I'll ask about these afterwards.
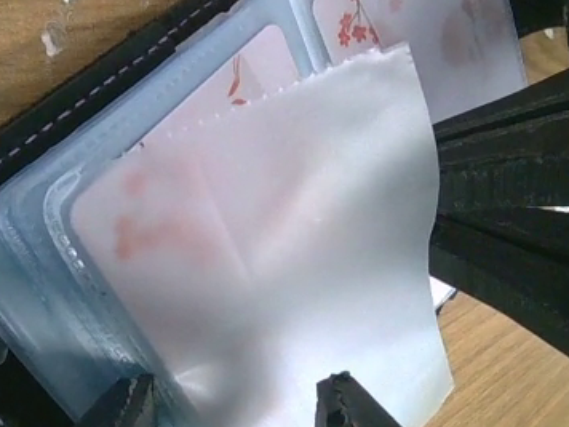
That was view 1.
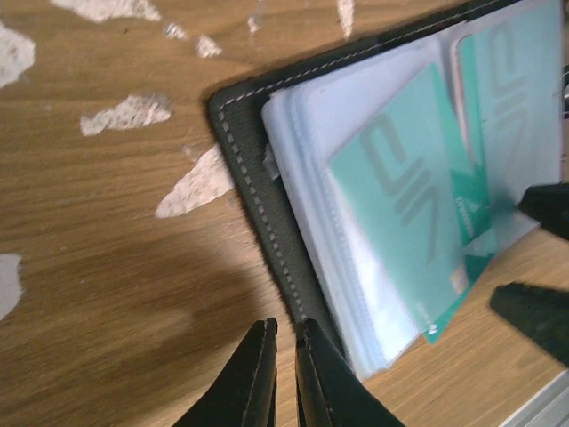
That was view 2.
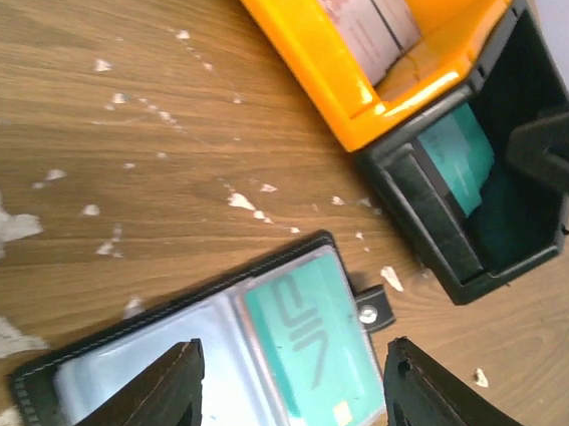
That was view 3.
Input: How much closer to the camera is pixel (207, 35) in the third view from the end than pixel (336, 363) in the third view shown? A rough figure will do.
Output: 9 cm
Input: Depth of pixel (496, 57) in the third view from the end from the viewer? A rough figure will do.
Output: About 16 cm
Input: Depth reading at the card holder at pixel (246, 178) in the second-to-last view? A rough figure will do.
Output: About 9 cm
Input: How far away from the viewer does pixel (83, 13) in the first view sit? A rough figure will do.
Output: About 9 cm
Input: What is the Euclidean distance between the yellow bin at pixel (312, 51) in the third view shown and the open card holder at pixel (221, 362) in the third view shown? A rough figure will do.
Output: About 15 cm
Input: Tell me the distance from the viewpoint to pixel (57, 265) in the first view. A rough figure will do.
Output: About 8 cm
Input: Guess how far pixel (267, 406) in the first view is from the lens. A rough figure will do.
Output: About 11 cm
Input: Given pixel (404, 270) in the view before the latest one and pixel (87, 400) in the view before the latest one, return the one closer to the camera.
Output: Pixel (87, 400) in the view before the latest one
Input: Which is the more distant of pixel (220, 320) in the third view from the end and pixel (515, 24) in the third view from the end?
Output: Pixel (515, 24) in the third view from the end
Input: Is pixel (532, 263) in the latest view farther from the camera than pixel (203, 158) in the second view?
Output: Yep
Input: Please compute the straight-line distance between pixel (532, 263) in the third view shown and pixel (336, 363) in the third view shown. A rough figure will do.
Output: About 13 cm
